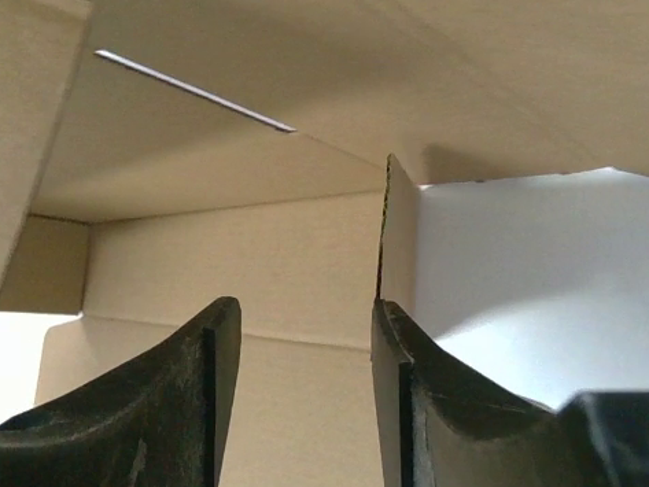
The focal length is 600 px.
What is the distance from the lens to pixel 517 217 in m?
0.182

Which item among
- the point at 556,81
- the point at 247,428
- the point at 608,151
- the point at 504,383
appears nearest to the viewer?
the point at 556,81

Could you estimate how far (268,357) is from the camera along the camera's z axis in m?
0.253

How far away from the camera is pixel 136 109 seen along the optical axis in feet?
0.554

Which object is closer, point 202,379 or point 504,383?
point 202,379

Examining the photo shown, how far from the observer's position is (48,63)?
10.9cm

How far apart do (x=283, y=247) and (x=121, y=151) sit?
0.077 meters

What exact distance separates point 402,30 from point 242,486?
0.685 ft

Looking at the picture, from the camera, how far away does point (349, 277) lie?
0.228 m

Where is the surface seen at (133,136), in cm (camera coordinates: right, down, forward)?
(-6.3, -3.5, 19.5)

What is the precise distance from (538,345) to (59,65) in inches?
5.61

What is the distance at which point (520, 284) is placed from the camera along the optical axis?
17.9 centimetres

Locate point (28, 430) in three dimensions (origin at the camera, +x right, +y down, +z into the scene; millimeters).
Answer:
(-35, 22, 71)

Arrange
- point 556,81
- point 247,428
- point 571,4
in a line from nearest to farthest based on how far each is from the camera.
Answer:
point 571,4, point 556,81, point 247,428

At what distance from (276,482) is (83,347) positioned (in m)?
0.189

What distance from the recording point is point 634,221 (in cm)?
15.9

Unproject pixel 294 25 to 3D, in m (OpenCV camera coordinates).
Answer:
(-0.006, -0.042, 0.115)

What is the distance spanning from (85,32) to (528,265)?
0.133 meters

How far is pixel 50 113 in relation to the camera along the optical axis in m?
0.108

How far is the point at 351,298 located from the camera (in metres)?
0.225

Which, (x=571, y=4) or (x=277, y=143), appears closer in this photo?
(x=571, y=4)

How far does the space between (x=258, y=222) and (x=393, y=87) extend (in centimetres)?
14.3

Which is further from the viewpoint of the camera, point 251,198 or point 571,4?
point 251,198
